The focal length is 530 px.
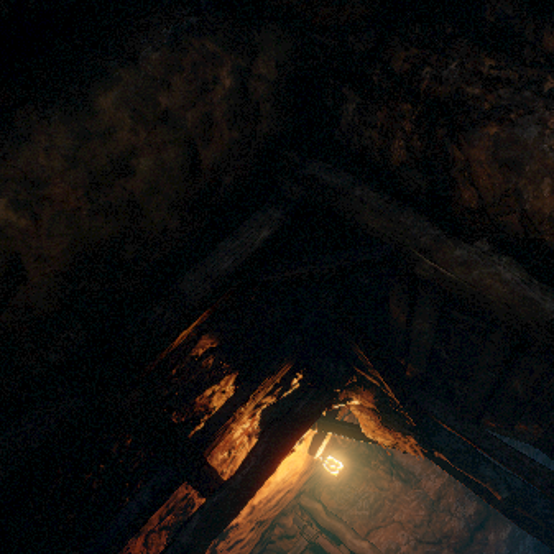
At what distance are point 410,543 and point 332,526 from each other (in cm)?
179

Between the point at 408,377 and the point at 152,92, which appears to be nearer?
the point at 152,92

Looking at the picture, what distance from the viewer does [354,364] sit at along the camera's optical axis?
19.7 ft

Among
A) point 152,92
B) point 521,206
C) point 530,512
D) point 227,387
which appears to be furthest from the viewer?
point 530,512

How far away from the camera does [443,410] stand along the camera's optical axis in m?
5.44

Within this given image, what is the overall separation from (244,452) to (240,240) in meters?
3.97

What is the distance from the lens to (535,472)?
485 cm

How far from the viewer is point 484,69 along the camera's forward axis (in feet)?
11.8

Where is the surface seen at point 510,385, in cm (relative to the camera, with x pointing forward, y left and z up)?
(433, -207, -96)

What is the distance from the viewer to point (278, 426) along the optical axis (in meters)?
5.78

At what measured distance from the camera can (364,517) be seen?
10666 millimetres

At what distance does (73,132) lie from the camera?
11.5 ft

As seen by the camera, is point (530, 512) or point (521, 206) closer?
point (521, 206)

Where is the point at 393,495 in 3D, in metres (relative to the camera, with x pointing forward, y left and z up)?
(10.66, -2.53, -4.72)

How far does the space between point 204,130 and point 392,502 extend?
948 cm

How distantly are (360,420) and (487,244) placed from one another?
431 centimetres

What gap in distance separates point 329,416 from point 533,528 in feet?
10.8

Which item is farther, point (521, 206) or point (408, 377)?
point (408, 377)

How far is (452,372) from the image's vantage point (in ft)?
18.5

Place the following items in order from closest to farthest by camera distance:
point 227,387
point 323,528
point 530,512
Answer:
point 227,387, point 530,512, point 323,528

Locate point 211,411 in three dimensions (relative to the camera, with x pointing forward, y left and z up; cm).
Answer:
(564, 66, -145)

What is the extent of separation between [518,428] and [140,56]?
17.1ft

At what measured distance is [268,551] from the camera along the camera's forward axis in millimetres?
10466
